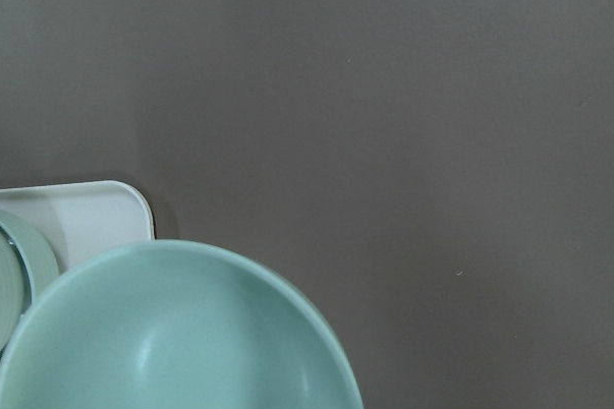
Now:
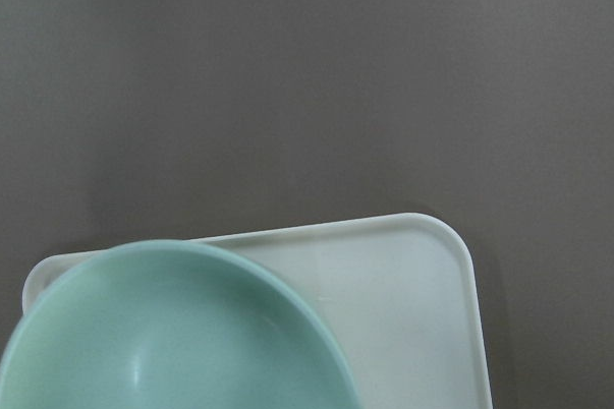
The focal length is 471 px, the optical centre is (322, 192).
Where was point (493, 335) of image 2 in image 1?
hidden
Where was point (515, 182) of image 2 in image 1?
[188, 162]
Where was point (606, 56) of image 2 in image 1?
[247, 75]
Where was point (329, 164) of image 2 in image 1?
[71, 141]
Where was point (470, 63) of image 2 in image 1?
[163, 73]
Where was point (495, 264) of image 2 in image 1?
[173, 219]
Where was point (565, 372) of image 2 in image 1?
hidden
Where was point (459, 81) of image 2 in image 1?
[155, 86]
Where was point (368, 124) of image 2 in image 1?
[97, 113]
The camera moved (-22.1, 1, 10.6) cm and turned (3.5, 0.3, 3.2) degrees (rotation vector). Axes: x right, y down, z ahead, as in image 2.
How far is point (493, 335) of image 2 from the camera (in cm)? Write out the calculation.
In image 1: hidden, so can't triangulate
Depth by eye ≈ 27.4 cm
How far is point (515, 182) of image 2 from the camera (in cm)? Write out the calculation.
In image 1: (188, 162)
Lens distortion: small
With the camera's turn undone = (188, 162) rotated by (-3.5, -0.3, -3.2) degrees = (185, 198)
Shift in x = 185 - 515 = -330 px
Pixels from centre = 185 - 322 = -137 px
Depth = (focal length × move right - pixels from centre × move ahead) / shift = (471 × (-22.1) - (-137) × 10.6) / (-330) = (-10409.1 - (-1452.2)) / (-330) = -8956.9 / (-330) = 27.1 cm
